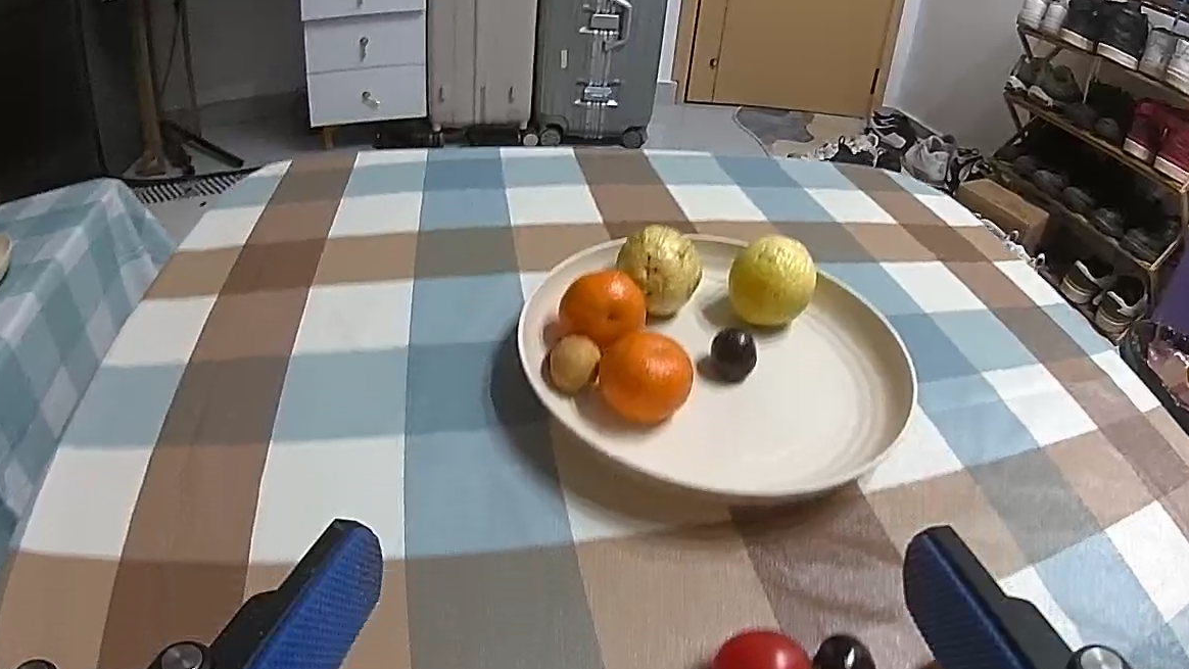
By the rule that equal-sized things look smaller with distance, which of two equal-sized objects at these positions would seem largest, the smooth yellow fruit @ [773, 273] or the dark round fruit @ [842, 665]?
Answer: the dark round fruit
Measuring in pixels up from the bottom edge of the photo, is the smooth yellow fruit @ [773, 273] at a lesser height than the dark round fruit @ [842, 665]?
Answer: no
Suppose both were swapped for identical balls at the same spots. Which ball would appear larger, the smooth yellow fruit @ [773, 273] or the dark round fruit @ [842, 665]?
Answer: the dark round fruit
